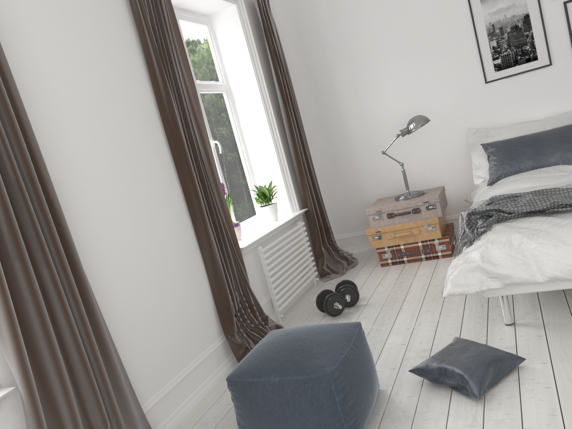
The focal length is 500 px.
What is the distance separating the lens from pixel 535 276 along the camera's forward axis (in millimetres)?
2501

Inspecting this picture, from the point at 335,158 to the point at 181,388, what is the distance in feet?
10.2

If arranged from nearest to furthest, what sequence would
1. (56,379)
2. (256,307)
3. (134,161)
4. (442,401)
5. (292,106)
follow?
(56,379)
(442,401)
(134,161)
(256,307)
(292,106)

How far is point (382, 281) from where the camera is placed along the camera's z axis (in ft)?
13.6

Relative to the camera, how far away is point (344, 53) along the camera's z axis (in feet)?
16.2

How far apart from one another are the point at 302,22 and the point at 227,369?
353cm

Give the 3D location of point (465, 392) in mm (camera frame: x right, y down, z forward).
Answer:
(796, 791, 2197)

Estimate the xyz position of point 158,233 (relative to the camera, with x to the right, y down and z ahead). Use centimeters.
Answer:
(-73, 11, 285)

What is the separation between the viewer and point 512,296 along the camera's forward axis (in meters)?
3.15

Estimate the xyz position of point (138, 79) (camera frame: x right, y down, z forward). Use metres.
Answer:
(-0.88, -0.81, 2.95)

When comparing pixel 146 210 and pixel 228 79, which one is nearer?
pixel 146 210

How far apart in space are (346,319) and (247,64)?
244 cm

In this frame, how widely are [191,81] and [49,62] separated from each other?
3.43 feet

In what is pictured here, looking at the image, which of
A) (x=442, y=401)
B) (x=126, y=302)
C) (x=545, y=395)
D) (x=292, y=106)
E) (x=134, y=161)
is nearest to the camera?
(x=545, y=395)

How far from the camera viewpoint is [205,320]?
3089 mm

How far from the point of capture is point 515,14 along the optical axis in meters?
4.30

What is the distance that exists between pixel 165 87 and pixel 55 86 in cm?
77

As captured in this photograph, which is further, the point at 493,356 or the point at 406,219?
the point at 406,219

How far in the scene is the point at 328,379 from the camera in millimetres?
1983

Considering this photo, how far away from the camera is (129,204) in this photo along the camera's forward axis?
2.68 metres

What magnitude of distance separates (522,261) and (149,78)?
2370 mm

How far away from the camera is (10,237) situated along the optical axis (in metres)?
1.87

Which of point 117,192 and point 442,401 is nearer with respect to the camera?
point 442,401
